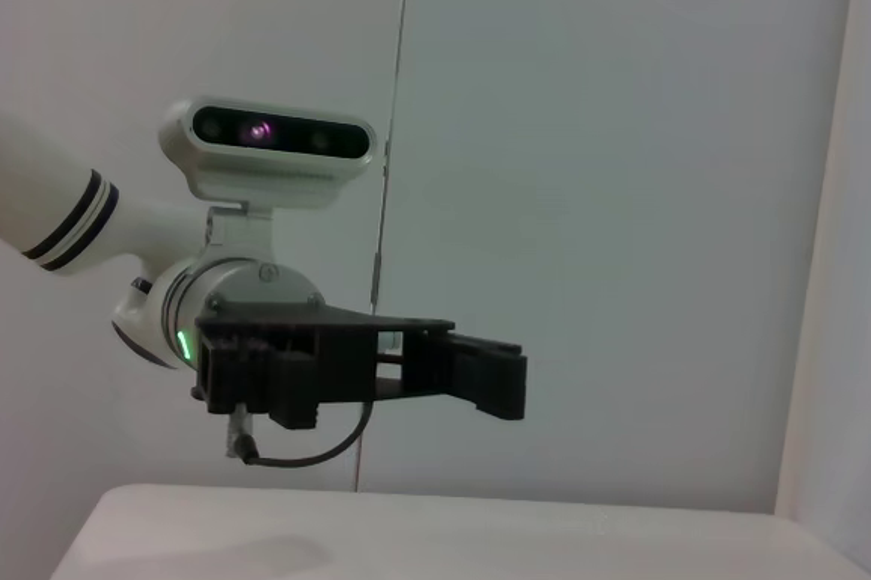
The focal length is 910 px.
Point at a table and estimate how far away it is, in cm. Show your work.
Pixel: (455, 543)
Edges: (73, 543), (822, 543)
Size in the image = 822 - 73 = 749 px
Actual size ~ 56.4 cm
Distance from the camera = focal length * actual size / size in the image = 910 * 56.4 / 749 = 68.5 cm
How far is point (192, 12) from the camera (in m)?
0.676
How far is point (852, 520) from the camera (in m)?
0.709
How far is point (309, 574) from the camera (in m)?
0.583
